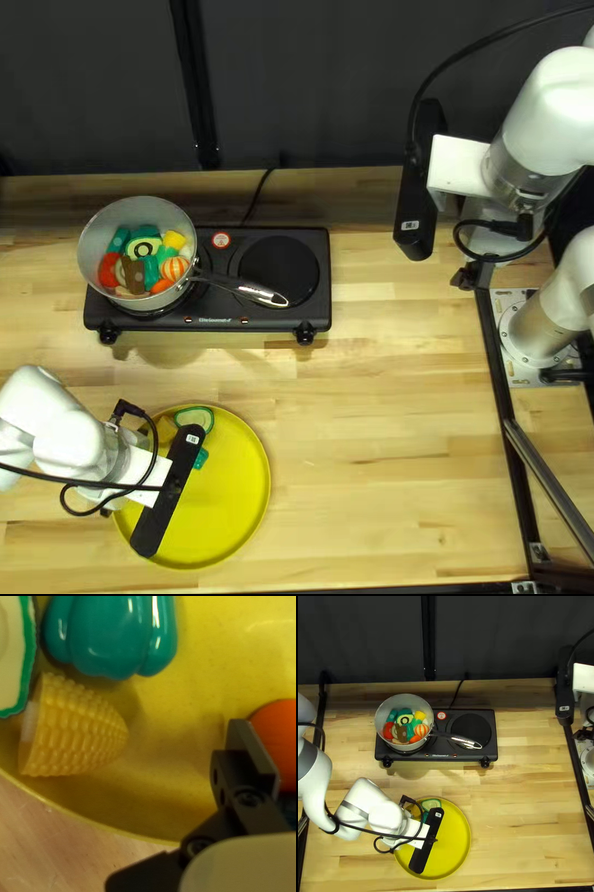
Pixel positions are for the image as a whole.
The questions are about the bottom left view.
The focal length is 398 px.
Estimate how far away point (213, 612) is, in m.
0.145
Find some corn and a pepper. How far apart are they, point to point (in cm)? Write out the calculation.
Corn: pixel (73, 731), depth ≈ 13.5 cm
Pepper: pixel (114, 614), depth ≈ 12.4 cm
Offset across the image ≈ 3.9 cm
Depth offset = 13.5 - 12.4 = 1.1 cm
Straight-line distance = √(offset across the image² + depth offset²) = √(3.9² + 1.1²) = 4.1 cm
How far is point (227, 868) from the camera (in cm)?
7.3
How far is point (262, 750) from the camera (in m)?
0.128
